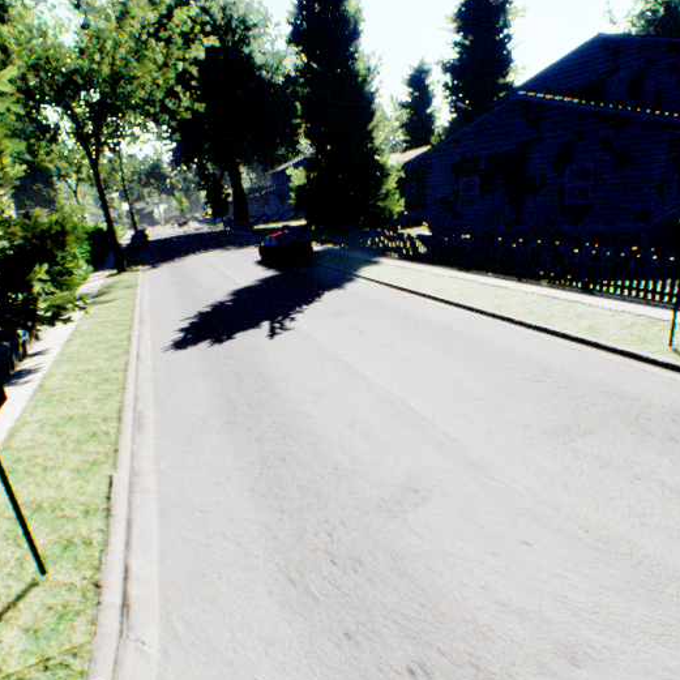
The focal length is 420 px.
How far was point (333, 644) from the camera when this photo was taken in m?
3.53

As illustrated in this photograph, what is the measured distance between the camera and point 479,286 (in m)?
13.8

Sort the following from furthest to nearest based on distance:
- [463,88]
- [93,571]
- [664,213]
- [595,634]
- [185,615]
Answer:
[463,88]
[664,213]
[93,571]
[185,615]
[595,634]

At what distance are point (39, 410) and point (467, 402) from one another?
8173 millimetres

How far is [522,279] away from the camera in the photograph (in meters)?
14.0

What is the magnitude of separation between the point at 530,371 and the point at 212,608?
6.44 m

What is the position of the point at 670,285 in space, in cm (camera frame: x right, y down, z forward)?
(801, -135, 1039)

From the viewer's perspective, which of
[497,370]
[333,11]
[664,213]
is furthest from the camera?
[333,11]

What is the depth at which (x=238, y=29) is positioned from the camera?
46062mm

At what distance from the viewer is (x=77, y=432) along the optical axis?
23.4ft

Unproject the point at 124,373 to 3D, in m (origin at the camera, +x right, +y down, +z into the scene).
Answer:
(-5.02, 0.78, 9.58)

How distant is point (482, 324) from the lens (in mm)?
10611

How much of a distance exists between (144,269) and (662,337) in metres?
28.7

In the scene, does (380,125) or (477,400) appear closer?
(477,400)

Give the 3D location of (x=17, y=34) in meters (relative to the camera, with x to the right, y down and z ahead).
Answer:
(-17.22, -16.29, 21.34)

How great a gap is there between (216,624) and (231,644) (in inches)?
10.5

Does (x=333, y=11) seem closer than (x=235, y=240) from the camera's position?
Yes

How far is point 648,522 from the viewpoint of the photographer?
14.4 feet

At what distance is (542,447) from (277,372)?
5.27 m

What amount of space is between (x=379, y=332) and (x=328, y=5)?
2049cm

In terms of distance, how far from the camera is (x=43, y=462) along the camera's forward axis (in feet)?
20.9

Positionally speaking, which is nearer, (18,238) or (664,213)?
(18,238)

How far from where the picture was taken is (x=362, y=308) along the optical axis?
13.1 meters
